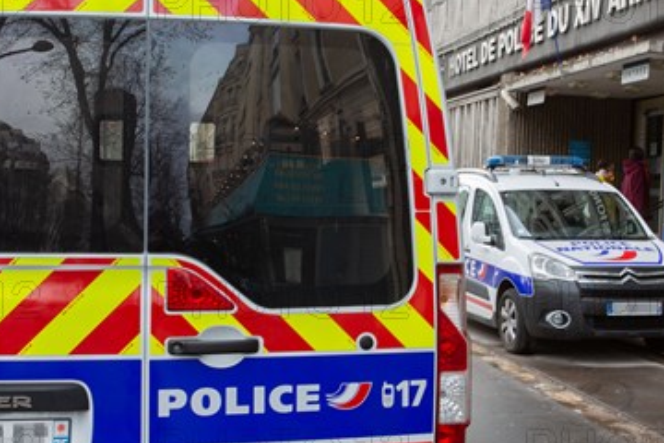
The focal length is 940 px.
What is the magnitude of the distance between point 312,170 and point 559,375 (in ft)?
19.5

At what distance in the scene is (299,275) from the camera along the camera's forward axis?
9.06 ft

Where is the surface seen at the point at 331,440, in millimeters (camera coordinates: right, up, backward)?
(-2, -644, -2784)

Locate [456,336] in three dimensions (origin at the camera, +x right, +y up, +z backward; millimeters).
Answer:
(383, -354, -2894)

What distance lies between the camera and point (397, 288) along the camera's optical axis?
9.31 ft

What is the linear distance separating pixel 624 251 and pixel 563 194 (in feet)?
3.81

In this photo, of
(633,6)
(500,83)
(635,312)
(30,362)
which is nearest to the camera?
(30,362)

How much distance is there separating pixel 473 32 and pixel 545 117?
3.62 meters

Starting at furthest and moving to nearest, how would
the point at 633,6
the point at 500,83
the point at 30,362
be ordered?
the point at 500,83 → the point at 633,6 → the point at 30,362

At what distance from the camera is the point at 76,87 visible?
104 inches

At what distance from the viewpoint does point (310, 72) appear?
9.14ft

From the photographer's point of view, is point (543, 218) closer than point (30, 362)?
No

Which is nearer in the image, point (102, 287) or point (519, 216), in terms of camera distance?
point (102, 287)

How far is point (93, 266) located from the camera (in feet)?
8.62

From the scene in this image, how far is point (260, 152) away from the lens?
8.93 ft

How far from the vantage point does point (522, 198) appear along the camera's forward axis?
981cm

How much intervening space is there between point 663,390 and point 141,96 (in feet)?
20.3

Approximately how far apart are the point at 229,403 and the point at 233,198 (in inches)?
23.2

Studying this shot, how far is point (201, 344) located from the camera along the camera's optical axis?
2674 mm

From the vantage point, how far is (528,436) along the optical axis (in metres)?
6.10

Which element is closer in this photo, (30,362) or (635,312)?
(30,362)

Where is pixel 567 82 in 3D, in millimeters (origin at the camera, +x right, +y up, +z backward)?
(4238, 2510, -16864)

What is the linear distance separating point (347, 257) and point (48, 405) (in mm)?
943
